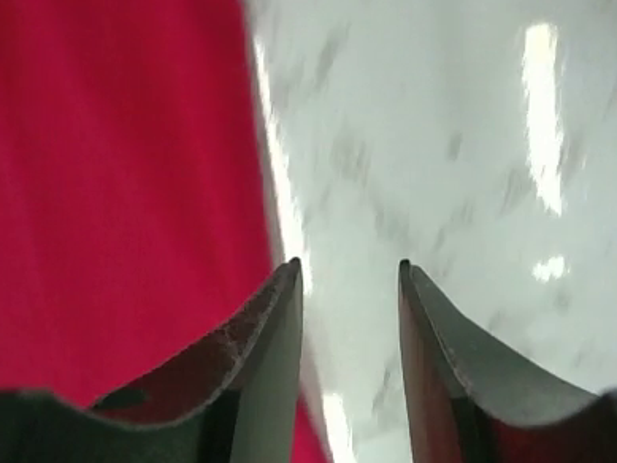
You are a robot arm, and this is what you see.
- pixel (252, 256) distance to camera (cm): 25.4
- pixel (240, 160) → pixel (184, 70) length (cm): 3.9
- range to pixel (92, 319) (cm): 28.7
